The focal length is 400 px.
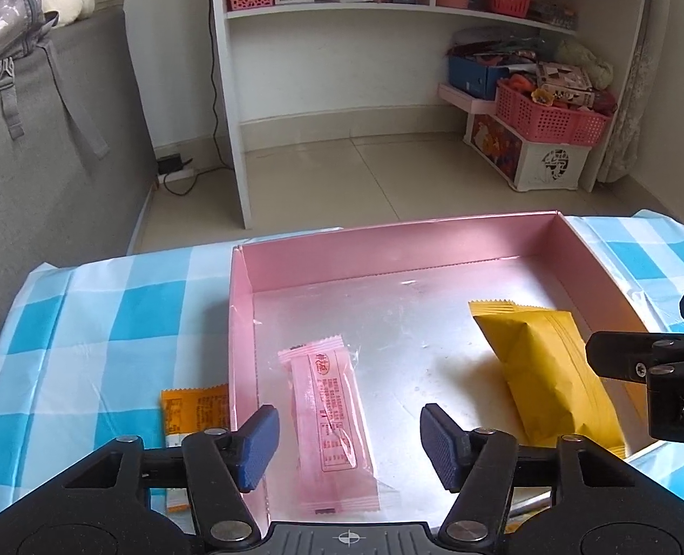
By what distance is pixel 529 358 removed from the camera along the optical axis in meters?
0.198

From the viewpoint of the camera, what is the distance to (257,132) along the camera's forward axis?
3.728 feet

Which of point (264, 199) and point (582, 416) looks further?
point (264, 199)

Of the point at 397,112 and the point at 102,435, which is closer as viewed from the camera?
the point at 102,435

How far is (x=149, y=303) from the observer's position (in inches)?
11.26

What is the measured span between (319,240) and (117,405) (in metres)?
0.176

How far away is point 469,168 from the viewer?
1.109 metres

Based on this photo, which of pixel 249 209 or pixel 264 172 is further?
pixel 264 172

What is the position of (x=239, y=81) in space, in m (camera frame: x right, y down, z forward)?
(-0.288, -0.561, 1.023)

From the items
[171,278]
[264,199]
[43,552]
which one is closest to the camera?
[43,552]

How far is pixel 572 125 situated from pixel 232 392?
1037 millimetres

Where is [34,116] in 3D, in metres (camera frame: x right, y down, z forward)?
(-0.404, -0.224, 0.386)

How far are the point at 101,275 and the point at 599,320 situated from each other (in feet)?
1.325

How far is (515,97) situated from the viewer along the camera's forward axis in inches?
35.23

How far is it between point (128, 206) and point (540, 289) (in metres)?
0.784

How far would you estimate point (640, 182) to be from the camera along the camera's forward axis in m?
0.922

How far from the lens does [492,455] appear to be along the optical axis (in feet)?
0.271

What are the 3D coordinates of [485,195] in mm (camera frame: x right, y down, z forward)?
(374, -222, 1005)

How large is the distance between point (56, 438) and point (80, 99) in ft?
1.824

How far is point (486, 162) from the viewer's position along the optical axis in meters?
1.140

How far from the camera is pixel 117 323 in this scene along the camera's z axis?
0.269 metres

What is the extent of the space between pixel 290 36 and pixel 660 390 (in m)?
1.146

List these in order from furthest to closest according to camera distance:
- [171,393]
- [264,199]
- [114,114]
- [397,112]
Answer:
[397,112] > [264,199] > [114,114] > [171,393]
